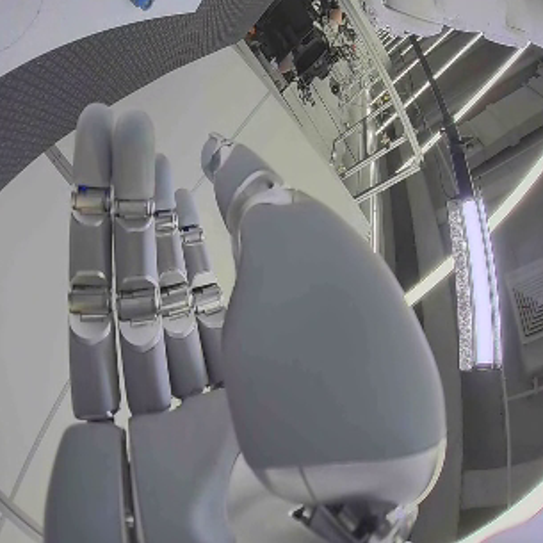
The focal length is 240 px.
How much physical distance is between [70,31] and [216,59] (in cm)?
123.7

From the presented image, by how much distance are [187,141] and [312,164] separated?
810 millimetres

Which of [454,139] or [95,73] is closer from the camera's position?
[95,73]

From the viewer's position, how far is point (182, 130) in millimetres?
1044

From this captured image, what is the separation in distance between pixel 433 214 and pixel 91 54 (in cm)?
342.4

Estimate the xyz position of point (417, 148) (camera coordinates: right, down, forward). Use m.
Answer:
(0.909, -0.579, 1.249)

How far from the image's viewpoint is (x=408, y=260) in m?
2.717

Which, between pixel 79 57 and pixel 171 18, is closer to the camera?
pixel 79 57

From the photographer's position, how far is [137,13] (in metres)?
0.185

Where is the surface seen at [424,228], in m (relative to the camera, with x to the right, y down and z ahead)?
(1.957, -0.395, 2.709)

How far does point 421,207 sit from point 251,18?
3078 millimetres

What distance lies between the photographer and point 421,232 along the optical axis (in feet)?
8.938

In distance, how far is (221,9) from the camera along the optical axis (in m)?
0.354

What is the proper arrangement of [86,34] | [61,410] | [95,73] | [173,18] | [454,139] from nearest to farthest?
[86,34]
[95,73]
[173,18]
[454,139]
[61,410]

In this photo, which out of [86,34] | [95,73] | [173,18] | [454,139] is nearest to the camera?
[86,34]

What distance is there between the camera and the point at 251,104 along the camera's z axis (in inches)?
49.89

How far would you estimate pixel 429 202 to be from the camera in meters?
2.765

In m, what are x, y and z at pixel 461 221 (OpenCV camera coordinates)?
(0.527, -0.096, 0.542)

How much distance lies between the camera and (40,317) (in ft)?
2.129

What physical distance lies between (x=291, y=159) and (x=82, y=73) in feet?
4.378

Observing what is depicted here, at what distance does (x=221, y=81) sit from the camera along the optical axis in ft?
3.717

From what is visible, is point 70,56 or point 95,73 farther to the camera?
point 95,73

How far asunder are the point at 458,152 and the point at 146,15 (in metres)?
0.814
